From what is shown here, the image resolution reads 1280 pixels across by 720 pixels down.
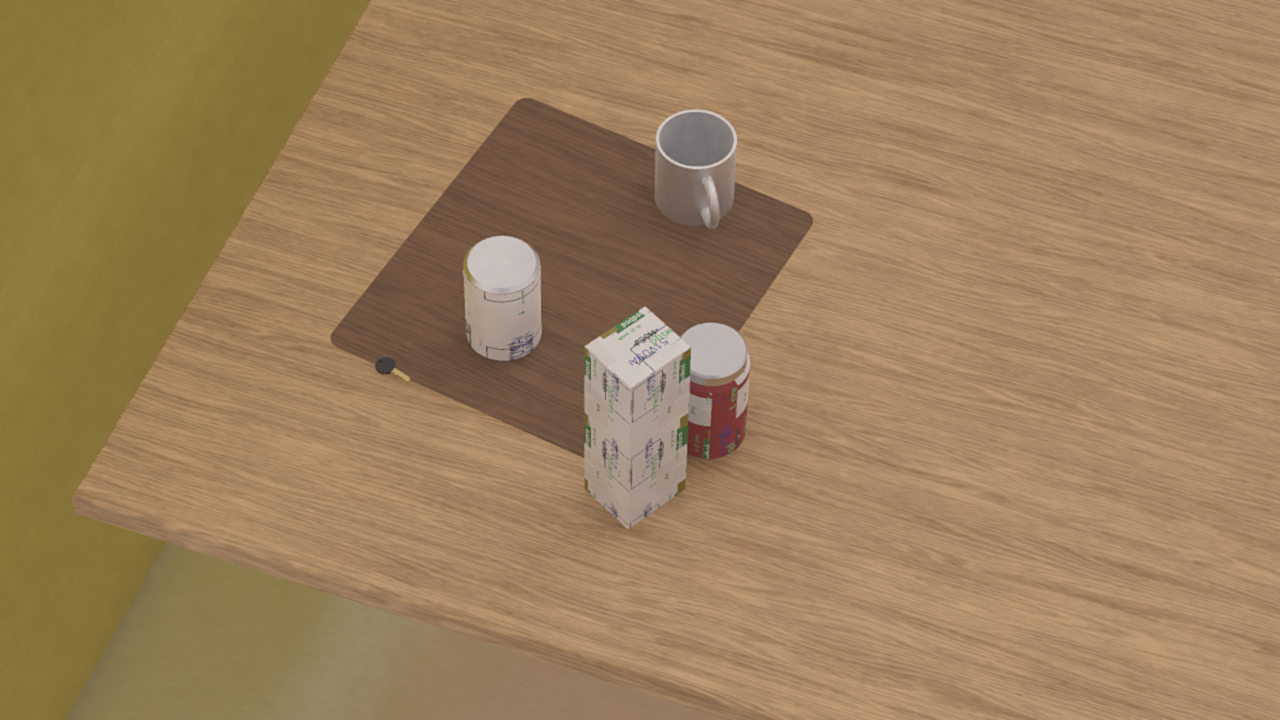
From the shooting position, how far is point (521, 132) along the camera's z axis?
3.220m

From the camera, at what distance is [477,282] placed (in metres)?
2.947

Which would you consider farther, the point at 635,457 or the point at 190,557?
the point at 190,557

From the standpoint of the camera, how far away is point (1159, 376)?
302.8 cm

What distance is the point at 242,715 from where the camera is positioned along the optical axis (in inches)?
139.98

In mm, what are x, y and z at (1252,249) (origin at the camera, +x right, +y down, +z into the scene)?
(623, -112, 3134)

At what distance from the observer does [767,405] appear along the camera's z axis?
2.998 m

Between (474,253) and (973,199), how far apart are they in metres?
0.545

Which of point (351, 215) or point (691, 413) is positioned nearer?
point (691, 413)

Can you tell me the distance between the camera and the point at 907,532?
290.5cm

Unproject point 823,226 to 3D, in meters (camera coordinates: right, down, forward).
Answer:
(0.187, -0.136, 3.145)

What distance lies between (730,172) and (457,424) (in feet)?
1.278

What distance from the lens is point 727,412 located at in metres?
2.897

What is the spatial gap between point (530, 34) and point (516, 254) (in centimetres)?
42.3

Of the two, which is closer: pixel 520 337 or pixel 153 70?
pixel 520 337

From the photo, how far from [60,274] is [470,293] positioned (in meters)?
0.481

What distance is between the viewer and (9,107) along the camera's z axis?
2943 millimetres
